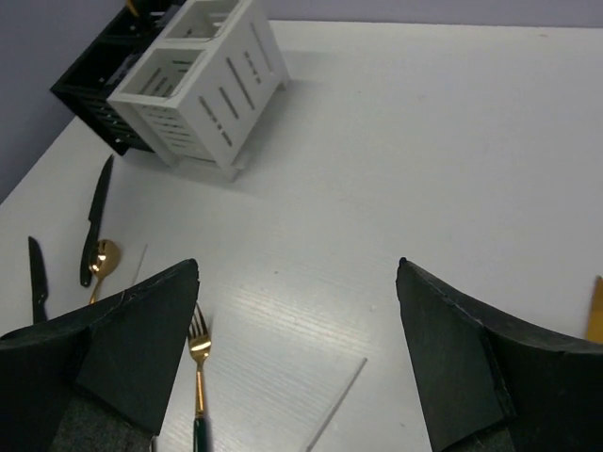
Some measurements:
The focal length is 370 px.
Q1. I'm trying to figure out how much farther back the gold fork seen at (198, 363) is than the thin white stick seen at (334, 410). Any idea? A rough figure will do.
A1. 5 cm

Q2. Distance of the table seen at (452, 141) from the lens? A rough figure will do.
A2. 42 cm

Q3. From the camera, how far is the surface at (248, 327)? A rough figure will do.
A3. 37 cm

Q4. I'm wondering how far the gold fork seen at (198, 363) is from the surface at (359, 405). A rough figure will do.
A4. 16 cm

